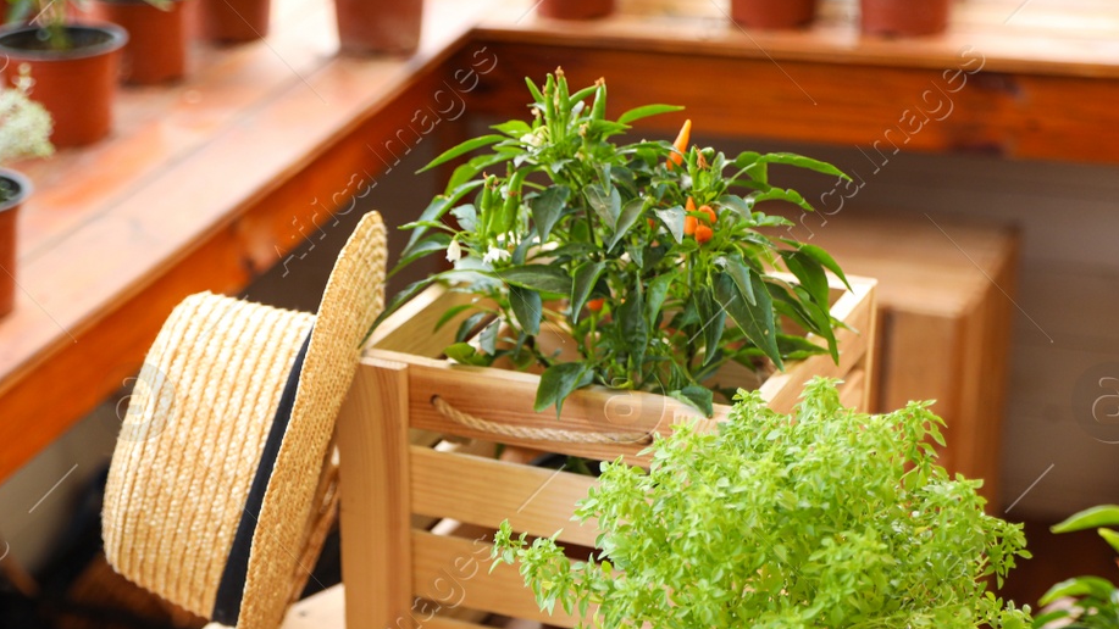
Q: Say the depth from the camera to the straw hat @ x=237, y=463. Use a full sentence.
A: From the lens, the straw hat @ x=237, y=463 is about 1.50 metres away.
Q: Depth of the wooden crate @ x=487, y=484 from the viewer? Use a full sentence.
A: The depth at the wooden crate @ x=487, y=484 is 1.51 metres.
